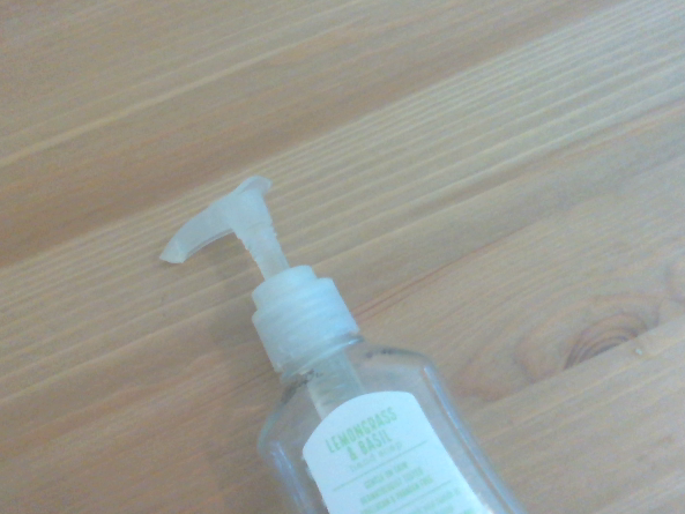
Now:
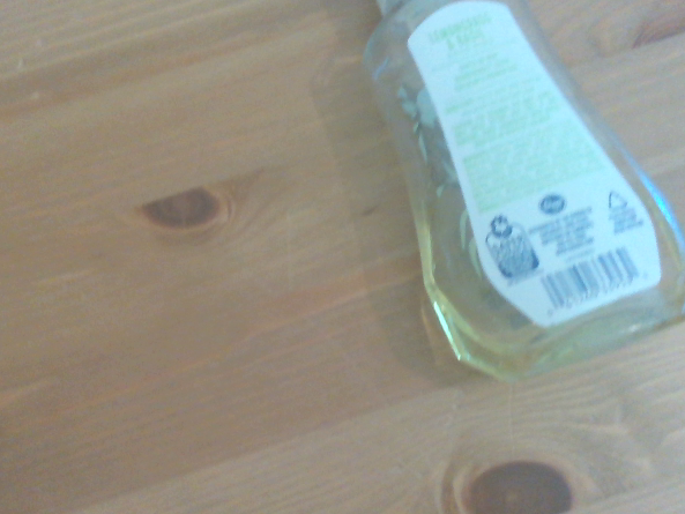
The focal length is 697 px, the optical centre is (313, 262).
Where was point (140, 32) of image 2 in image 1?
[3, 398]
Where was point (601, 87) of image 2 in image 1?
[535, 421]
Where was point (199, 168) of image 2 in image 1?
out of view
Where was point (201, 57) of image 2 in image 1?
[76, 423]
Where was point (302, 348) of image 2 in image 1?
out of view
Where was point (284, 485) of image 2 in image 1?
out of view
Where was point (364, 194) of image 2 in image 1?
out of view
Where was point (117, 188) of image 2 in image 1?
out of view
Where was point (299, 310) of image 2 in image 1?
out of view
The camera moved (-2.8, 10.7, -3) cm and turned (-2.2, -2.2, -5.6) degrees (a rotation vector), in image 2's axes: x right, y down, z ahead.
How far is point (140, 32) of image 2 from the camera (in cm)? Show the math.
Match in image 1: (3, 398)
Lens distortion: small
Without the rotation = (3, 398) rotated by (2.2, 2.2, 5.6) degrees = (26, 340)
Shift in y = 340 − 32 = 308 px
Pixels from centre = 340 − 262 = 78 px
Depth = (focal length × move down − pixels from centre × move ahead) ÷ shift = (697 × 10.7 − 78 × (-3)) ÷ 308 = (7457.9 − (-234)) ÷ 308 = 7691.9 ÷ 308 = 25.0 cm
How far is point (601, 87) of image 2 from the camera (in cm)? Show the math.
Match in image 1: (535, 421)
Lens distortion: small
Without the rotation = (535, 421) rotated by (2.2, 2.2, 5.6) degrees = (547, 417)
Shift in y = 417 − 87 = 330 px
Pixels from centre = 417 − 262 = 155 px
Depth = (focal length × move down − pixels from centre × move ahead) ÷ shift = (697 × 10.7 − 155 × (-3)) ÷ 330 = (7457.9 − (-465)) ÷ 330 = 7922.9 ÷ 330 = 24.0 cm
